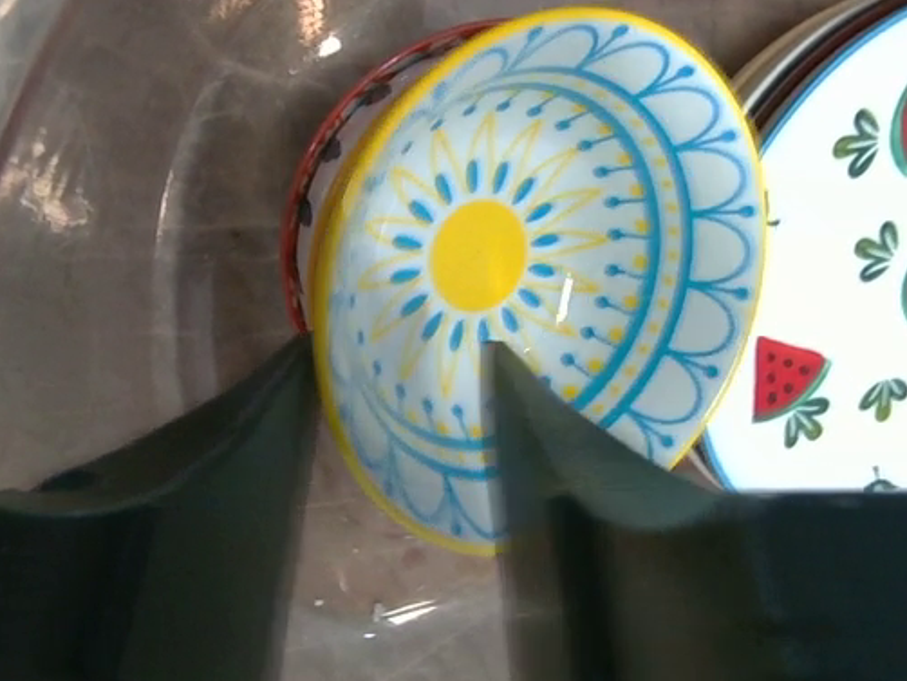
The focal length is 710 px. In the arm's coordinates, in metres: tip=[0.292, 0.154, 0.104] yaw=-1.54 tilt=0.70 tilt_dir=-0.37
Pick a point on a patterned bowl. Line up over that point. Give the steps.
Patterned bowl: pixel (551, 201)
Where the gripper would land: (376, 322)
Offset right in the image ≈ 0.049 m
Offset up in the image ≈ 0.026 m
Image right, in the arm's axes = (cos(yaw), sin(yaw)) = (cos(-1.54), sin(-1.54)) = (0.031, -1.000)
Image up, in the arm's axes = (-sin(yaw), cos(yaw)) = (1.000, 0.031)
Move = offset right × image right + offset up × image up = 0.049 × (0.031, -1.000) + 0.026 × (1.000, 0.031) = (0.028, -0.048) m
Target = tip + move = (0.292, 0.154) + (0.028, -0.048) = (0.320, 0.106) m
Length of the move = √(0.028² + (-0.048)²) = 0.056 m
Lined up to begin with (within 0.02 m)? 0.056 ≥ 0.02, so no
